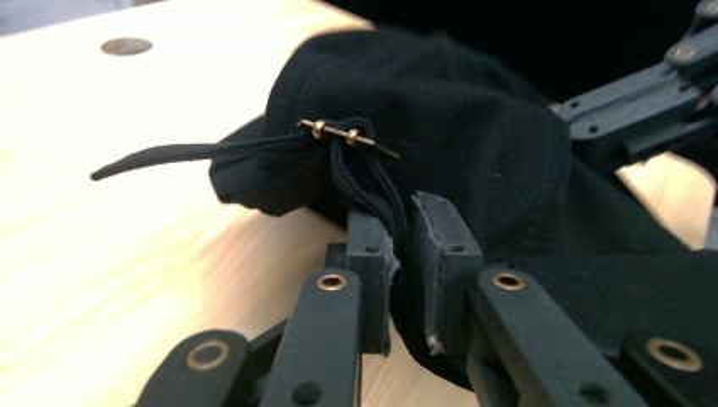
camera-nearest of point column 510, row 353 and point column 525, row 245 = point column 510, row 353
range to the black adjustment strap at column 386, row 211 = 4in
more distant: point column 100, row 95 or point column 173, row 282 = point column 100, row 95
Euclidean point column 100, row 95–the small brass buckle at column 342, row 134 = 13in
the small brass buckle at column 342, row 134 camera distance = 4in
